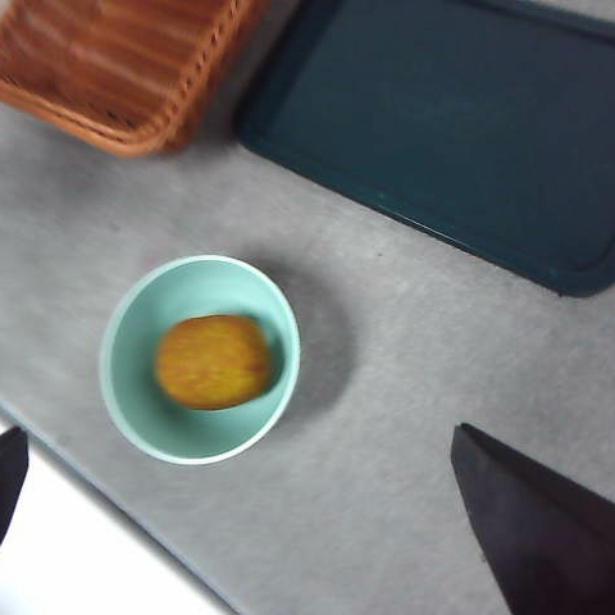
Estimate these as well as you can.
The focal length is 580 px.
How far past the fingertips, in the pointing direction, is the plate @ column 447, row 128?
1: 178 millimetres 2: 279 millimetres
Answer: 2: 279 millimetres
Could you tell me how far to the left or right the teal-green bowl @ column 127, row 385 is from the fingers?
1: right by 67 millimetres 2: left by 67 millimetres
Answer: 2: left by 67 millimetres
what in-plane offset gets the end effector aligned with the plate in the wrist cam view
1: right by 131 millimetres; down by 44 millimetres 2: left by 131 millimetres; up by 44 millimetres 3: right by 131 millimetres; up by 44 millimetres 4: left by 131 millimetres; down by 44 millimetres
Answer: 3: right by 131 millimetres; up by 44 millimetres
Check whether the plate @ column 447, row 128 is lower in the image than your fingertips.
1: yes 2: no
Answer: 2: no
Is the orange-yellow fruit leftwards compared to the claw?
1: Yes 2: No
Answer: 1: Yes
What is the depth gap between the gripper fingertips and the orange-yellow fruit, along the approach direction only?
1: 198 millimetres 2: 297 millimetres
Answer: 1: 198 millimetres
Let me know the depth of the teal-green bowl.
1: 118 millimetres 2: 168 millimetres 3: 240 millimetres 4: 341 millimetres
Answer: 4: 341 millimetres
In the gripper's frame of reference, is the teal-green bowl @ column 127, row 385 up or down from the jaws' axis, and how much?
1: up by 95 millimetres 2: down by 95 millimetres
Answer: 2: down by 95 millimetres
